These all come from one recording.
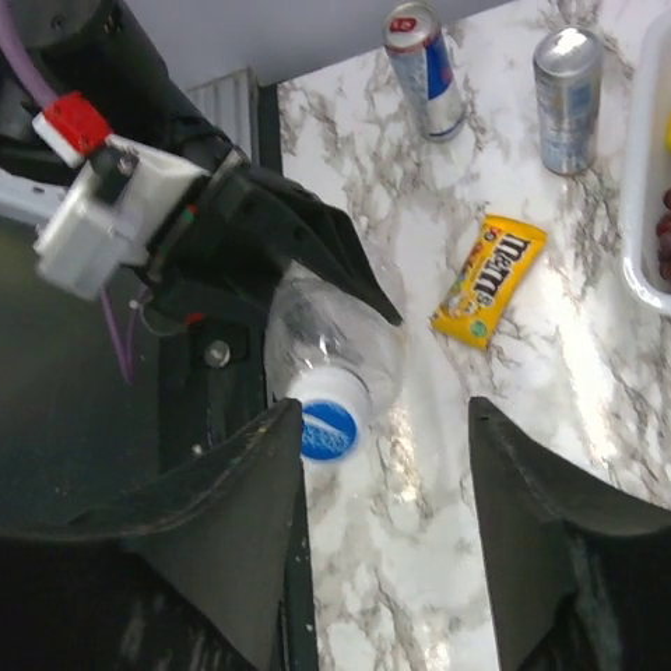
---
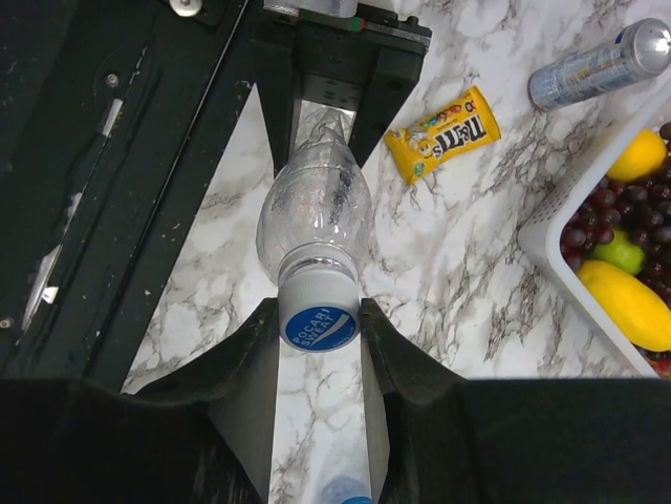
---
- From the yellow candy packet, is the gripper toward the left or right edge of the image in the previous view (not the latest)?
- Left.
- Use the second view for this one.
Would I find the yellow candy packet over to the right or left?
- Right.
